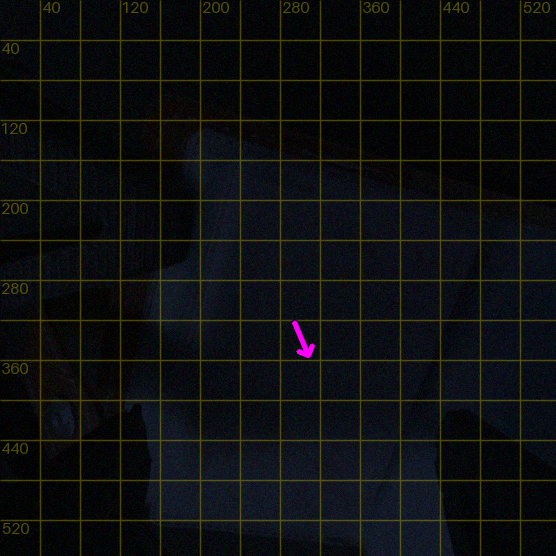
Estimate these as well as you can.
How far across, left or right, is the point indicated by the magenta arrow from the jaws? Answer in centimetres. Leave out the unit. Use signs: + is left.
-0.3
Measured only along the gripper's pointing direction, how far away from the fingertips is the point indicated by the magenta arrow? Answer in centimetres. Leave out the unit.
1.3
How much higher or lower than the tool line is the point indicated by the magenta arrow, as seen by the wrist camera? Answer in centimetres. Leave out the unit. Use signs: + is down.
-1.1
